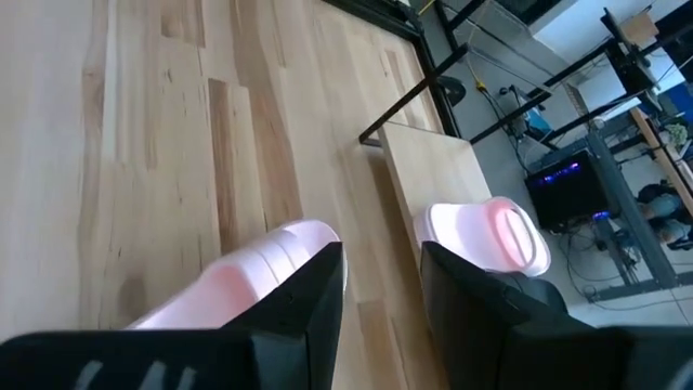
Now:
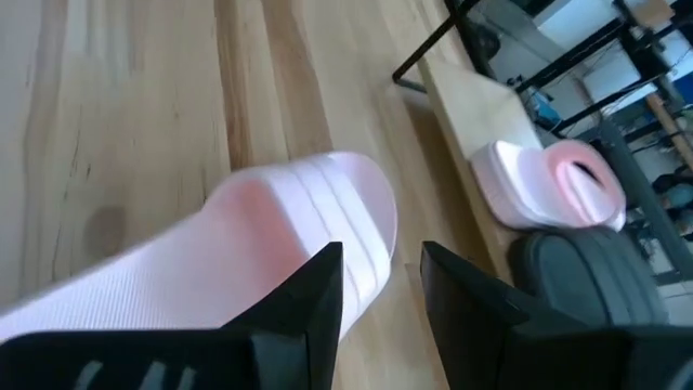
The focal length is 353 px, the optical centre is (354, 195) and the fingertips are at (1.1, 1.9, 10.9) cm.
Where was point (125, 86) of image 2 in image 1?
[143, 183]
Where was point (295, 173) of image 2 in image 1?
[261, 254]
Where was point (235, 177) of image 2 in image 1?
[217, 262]
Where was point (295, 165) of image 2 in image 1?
[261, 245]
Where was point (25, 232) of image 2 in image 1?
[81, 302]
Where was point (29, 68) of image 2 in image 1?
[79, 179]
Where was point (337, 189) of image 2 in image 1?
[294, 260]
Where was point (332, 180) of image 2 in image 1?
[291, 253]
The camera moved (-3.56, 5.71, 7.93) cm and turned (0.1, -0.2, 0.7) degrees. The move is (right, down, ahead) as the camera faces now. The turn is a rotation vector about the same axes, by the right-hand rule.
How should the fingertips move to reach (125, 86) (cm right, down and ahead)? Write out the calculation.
In image 1: (143, 183)
Lens distortion: small
Corrected for the turn = (143, 183) rotated by (-0.1, 0.2, -0.7) degrees = (145, 186)
Shift in y = 186 − 86 = 100 px
Pixels from centre = 186 − 195 = -9 px
Depth = (focal length × move down − pixels from centre × move ahead) / shift = (353 × 5.71 − (-9) × 7.93) / 100 = (2015.63 − (-71.37)) / 100 = 2087 / 100 = 20.9 cm
Right of the camera ≈ -13.8 cm
Down from the camera ≈ -6.6 cm
Offset = (right, down, depth) − fingertips = (-13.8, -6.6, 20.9) − (1.1, 1.9, 10.9) = (-14.9, -8.5, 10.0) cm
Is that point where the fingertips would close? no
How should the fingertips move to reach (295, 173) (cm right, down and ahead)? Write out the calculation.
In image 1: (261, 254)
Lens distortion: small
Corrected for the turn = (261, 254) rotated by (-0.1, 0.2, -0.7) degrees = (263, 256)
Shift in y = 256 − 173 = 83 px
Pixels from centre = 256 − 195 = 61 px
Depth = (focal length × move down − pixels from centre × move ahead) / shift = (353 × 5.71 − 61 × 7.93) / 83 = (2015.63 − 483.73) / 83 = 1531.9 / 83 = 18.5 cm
Right of the camera = (x − centre x) × depth / focal length = (295 − 354) × 18.5 / 353 = -3.1 cm
Down from the camera = (y − centre y) × depth / focal length = (173 − 195) × 18.5 / 353 = -1.2 cm
Offset = (right, down, depth) − fingertips = (-3.1, -1.2, 18.5) − (1.1, 1.9, 10.9) = (-4.2, -3.1, 7.6) cm
Is that point where the fingertips would close? no
